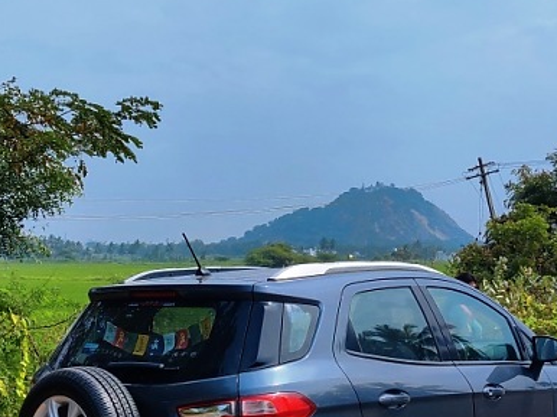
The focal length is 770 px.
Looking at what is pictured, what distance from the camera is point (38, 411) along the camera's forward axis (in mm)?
3490

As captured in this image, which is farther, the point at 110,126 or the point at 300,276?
the point at 110,126

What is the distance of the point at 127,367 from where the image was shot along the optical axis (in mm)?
3554

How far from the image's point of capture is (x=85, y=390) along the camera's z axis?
331 centimetres

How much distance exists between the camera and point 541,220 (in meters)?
17.1

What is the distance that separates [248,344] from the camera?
3332 mm

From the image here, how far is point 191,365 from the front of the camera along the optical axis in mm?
3373

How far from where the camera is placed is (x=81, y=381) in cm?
334

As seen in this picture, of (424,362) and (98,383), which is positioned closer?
(98,383)

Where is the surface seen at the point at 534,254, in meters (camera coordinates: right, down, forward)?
(5.52, 0.99, 16.65)

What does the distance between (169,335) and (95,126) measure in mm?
2309

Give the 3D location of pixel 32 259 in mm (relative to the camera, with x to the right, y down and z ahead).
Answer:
(-2030, 413, 6456)

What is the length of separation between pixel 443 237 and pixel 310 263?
71.7 meters

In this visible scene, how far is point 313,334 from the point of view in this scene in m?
3.54

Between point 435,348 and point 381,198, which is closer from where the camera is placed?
point 435,348

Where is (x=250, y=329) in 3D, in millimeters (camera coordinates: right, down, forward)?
(-121, 522, 3369)

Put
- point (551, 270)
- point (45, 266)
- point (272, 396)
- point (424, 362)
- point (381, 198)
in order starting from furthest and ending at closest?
point (381, 198) > point (551, 270) > point (45, 266) > point (424, 362) > point (272, 396)

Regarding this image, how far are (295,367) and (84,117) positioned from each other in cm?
280

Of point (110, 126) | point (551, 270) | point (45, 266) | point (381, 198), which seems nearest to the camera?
point (110, 126)

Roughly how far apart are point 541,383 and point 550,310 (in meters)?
6.03

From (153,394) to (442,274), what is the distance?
2145mm

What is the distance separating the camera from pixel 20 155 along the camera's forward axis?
5286 millimetres

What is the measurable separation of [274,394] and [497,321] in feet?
7.49
